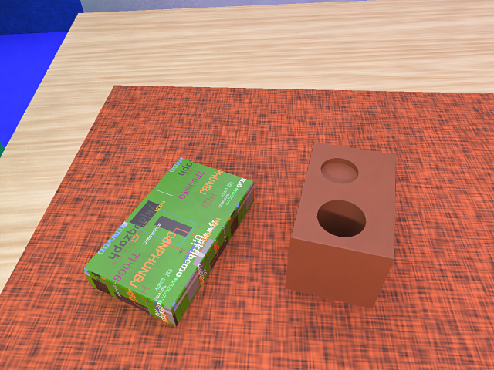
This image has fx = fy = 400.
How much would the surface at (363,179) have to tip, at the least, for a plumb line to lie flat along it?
about 90 deg
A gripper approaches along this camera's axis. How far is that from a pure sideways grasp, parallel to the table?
about 46 deg
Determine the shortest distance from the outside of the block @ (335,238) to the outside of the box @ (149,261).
about 40mm
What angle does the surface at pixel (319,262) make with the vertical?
about 0 deg
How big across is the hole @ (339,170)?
about 25mm
